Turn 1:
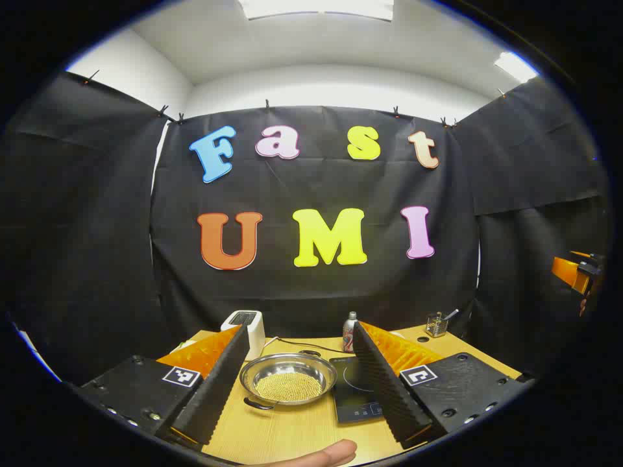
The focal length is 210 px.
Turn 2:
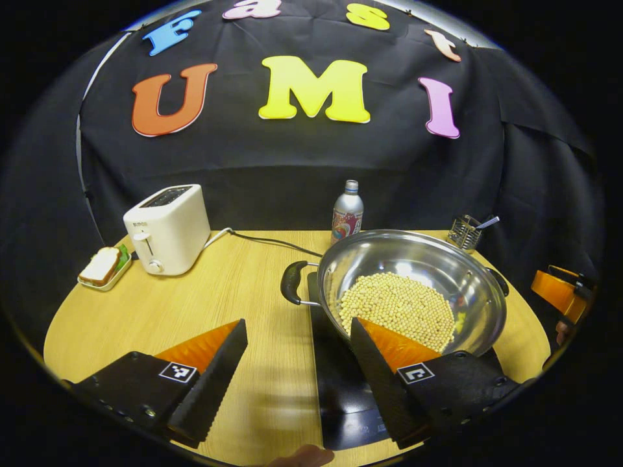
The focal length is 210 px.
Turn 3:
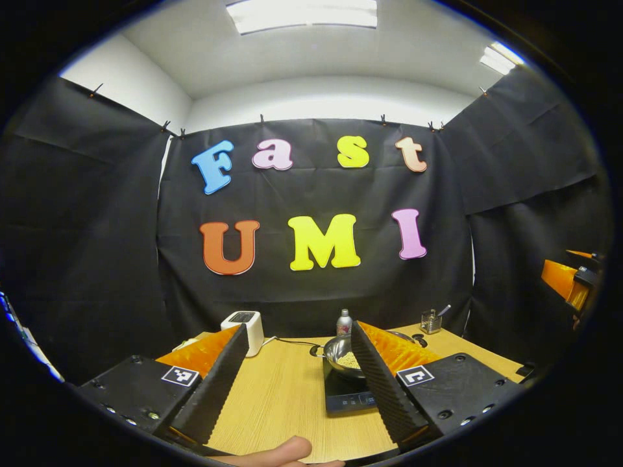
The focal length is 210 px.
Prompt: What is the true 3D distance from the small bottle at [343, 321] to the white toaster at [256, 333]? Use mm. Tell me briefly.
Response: I'd say 320 mm.

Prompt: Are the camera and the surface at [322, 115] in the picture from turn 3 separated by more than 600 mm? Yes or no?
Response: yes

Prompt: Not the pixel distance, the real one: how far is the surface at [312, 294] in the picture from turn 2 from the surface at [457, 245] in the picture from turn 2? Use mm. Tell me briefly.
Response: It comes to 428 mm.

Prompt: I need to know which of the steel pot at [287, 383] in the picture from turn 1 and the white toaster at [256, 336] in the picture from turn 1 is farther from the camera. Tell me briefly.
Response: The white toaster lies farther out.

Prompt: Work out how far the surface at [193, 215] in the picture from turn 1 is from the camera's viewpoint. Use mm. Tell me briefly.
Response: Estimated at 869 mm.

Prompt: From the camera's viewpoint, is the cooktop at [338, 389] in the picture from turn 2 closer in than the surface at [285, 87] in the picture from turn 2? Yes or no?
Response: yes

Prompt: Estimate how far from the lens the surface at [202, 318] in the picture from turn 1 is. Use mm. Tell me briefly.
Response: 817 mm from the camera.

